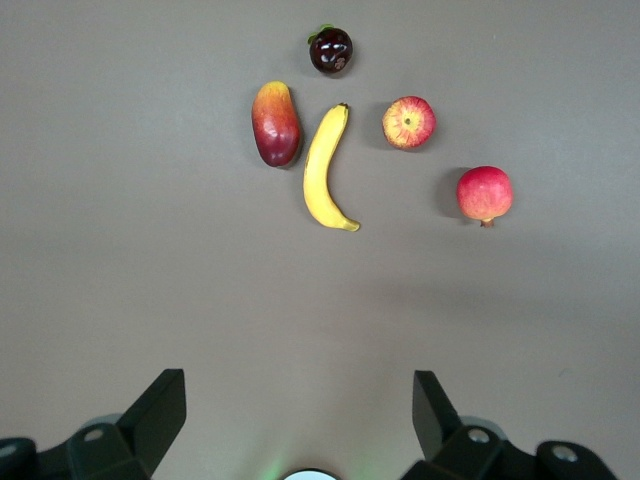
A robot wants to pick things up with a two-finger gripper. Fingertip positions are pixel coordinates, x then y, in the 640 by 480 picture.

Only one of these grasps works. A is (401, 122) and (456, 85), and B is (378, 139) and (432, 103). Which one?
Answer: B

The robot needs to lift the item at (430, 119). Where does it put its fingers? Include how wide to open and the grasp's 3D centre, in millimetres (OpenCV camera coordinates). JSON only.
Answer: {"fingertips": [[386, 101], [427, 146]], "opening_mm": 87, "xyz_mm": [120, -172, 553]}

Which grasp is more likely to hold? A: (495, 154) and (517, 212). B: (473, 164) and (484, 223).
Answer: B

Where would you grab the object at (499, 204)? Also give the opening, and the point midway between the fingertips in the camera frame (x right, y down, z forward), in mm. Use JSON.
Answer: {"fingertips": [[474, 223], [490, 161]], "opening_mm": 90, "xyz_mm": [229, -74, 556]}

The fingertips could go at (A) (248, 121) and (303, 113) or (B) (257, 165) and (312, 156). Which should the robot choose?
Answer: A

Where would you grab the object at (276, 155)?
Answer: [[249, 131], [305, 120]]

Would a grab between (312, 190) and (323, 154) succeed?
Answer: No

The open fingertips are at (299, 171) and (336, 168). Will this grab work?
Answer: Yes

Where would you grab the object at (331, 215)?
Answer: [[299, 174], [336, 170]]

